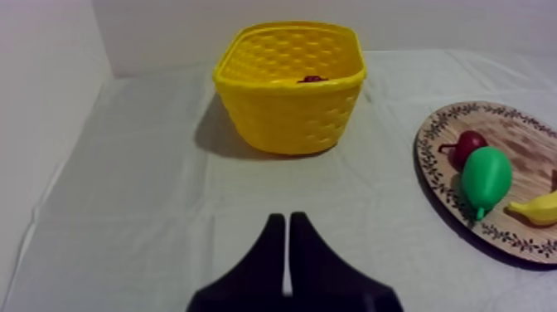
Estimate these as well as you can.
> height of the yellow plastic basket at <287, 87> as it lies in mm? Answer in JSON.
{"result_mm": 114}
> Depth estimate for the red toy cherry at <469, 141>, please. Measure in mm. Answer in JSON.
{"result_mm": 366}
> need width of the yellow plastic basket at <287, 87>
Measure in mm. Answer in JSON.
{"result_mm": 171}
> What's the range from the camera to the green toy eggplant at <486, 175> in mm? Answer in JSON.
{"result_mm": 301}
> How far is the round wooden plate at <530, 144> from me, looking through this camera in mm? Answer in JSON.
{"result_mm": 403}
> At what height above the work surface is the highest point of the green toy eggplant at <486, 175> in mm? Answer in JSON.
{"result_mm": 62}
